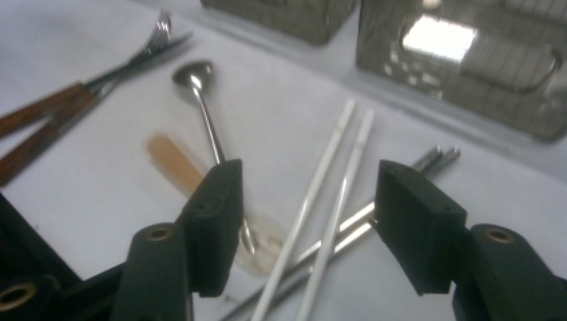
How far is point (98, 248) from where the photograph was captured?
0.622 feet

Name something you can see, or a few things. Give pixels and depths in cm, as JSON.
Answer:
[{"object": "white chopsticks", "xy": [344, 198], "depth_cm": 18.8}]

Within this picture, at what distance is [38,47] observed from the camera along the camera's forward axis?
302 millimetres

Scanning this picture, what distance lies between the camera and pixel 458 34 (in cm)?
17.0

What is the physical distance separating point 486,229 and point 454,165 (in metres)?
0.141

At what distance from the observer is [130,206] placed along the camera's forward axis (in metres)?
0.202

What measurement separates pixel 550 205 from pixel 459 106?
0.266ft

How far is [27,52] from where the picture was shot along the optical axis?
11.77 inches

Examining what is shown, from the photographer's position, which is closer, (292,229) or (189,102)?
(292,229)

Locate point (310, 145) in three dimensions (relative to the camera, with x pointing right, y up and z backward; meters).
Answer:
(0.020, 0.011, -0.210)

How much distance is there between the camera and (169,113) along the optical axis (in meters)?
0.239

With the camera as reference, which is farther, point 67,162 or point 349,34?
point 349,34

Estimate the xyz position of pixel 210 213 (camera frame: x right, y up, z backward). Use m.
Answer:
(-0.018, -0.013, -0.070)

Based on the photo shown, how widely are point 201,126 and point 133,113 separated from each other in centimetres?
6.5

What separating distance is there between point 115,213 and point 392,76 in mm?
226

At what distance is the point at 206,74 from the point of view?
244 millimetres

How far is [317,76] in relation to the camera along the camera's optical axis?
0.789 ft

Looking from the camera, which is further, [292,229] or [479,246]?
[292,229]
